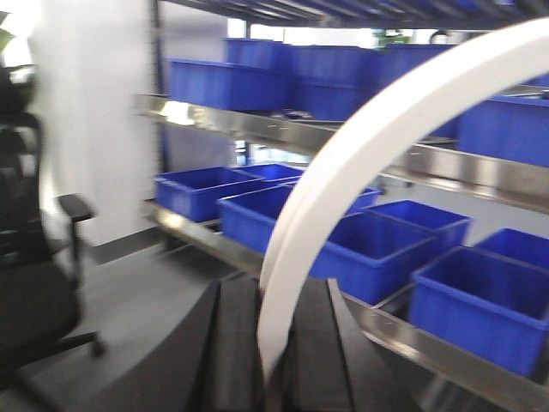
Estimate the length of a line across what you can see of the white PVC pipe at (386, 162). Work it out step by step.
Real size ≈ 7.1 cm
Edges: (262, 300), (510, 26)
Size in the image = √((510 − 262)² + (300 − 26)²) = 370 px
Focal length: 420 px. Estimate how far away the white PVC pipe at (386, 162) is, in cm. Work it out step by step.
Distance from the camera = focal length × real size ÷ size in the image = 420 × 7.1 ÷ 370 = 8.1 cm
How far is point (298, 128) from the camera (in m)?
1.351
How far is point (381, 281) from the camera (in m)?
1.355
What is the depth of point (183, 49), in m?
2.096
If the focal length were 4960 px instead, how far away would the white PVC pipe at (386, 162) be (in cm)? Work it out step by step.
Distance from the camera = focal length × real size ÷ size in the image = 4960 × 7.1 ÷ 370 = 95.2 cm
